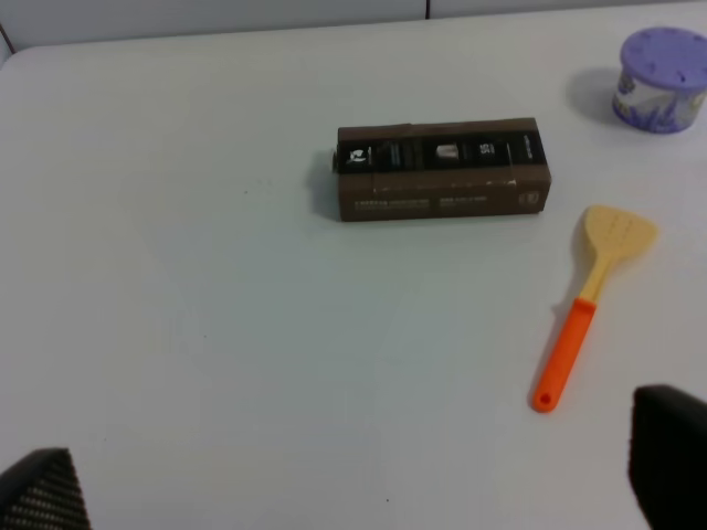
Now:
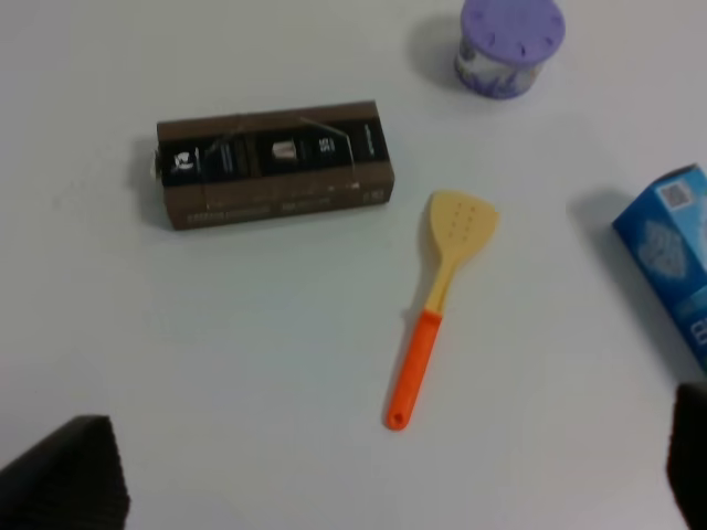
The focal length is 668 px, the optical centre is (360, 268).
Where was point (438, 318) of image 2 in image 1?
[592, 307]
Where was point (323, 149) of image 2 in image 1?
[483, 152]
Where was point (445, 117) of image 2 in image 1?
[602, 146]
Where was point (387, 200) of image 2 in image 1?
[541, 209]
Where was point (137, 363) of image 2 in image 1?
[298, 321]
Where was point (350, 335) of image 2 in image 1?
[499, 319]
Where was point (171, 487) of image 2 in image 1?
[317, 428]
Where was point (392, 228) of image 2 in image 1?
[546, 232]
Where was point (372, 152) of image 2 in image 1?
[530, 157]
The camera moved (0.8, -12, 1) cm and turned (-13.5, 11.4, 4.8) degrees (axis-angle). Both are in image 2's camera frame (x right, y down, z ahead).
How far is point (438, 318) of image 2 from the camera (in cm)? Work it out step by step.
Same point in image 1: (592, 307)
Lens distortion: small
Corrected for the turn = (592, 307) rotated by (13.5, -11.4, -4.8) degrees = (449, 136)
Parallax in y = 136 - 318 = -182 px
Pixels from centre = 136 - 268 = -132 px
Depth = (focal length * move down - pixels from centre * move ahead) / parallax = (668 * (-12) - (-132) * 1) / (-182) = (-8016 - (-132)) / (-182) = -7884 / (-182) = 43.3 cm
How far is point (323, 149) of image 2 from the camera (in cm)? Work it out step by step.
Same point in image 1: (483, 152)
Lens distortion: small
Corrected for the turn = (483, 152) rotated by (13.5, -11.4, -4.8) degrees = (335, -22)
Parallax in y = -22 - 149 = -171 px
Pixels from centre = -22 - 268 = -290 px
Depth = (focal length * move down - pixels from centre * move ahead) / parallax = (668 * (-12) - (-290) * 1) / (-171) = (-8016 - (-290)) / (-171) = -7726 / (-171) = 45.2 cm
